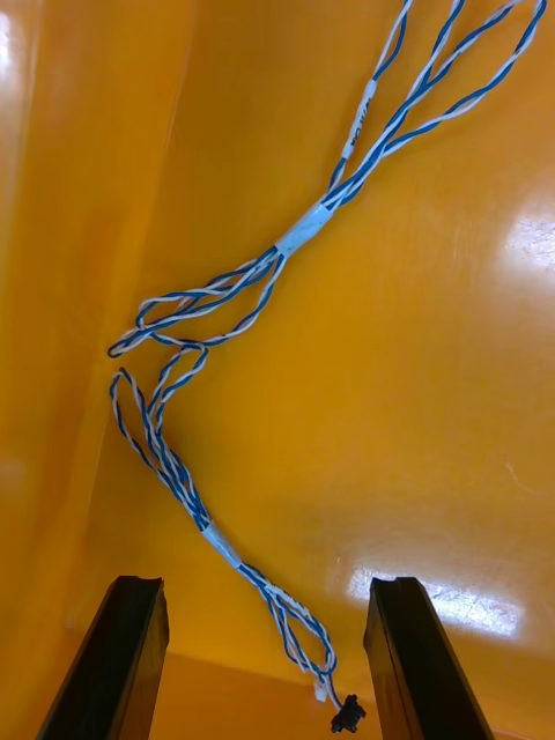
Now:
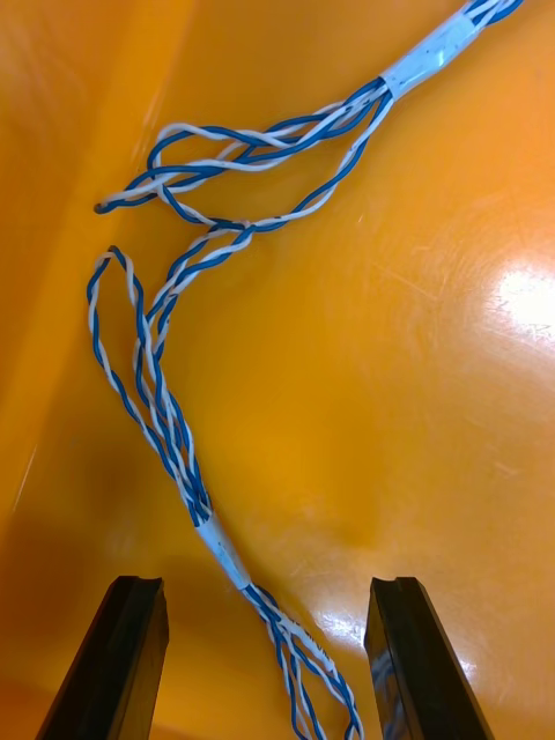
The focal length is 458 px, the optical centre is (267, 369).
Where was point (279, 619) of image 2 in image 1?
[264, 585]
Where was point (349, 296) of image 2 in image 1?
[279, 377]
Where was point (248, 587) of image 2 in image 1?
[240, 566]
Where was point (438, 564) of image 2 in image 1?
[370, 540]
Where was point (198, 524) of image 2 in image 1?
[202, 529]
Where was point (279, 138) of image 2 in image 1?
[216, 288]
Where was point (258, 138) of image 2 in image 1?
[201, 291]
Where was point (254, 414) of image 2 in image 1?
[229, 456]
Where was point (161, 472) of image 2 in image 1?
[174, 498]
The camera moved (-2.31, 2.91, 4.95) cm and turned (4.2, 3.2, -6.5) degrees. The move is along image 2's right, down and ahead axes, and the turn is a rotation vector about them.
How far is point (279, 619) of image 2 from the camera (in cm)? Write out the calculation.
Match in image 1: (264, 585)
Lens distortion: small
Corrected for the turn = (264, 585) rotated by (-4.2, -3.2, 6.5) degrees = (210, 625)
Shift in x = 210 − 279 = -69 px
Pixels from centre = 210 − 267 = -57 px
Depth = (focal length × move right − pixels from centre × move ahead) / shift = (458 × (-2.31) − (-57) × 4.95) / (-69) = (-1057.98 − (-282.15)) / (-69) = -775.83 / (-69) = 11.2 cm
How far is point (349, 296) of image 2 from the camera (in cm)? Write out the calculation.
Match in image 1: (279, 377)
Lens distortion: small
Corrected for the turn = (279, 377) rotated by (-4.2, -3.2, 6.5) degrees = (251, 410)
Shift in y = 410 − 296 = 114 px
Pixels from centre = 410 − 369 = 41 px
Depth = (focal length × move down − pixels from centre × move ahead) / shift = (458 × 2.91 − 41 × 4.95) / 114 = (1332.78 − 202.95) / 114 = 1129.83 / 114 = 9.9 cm
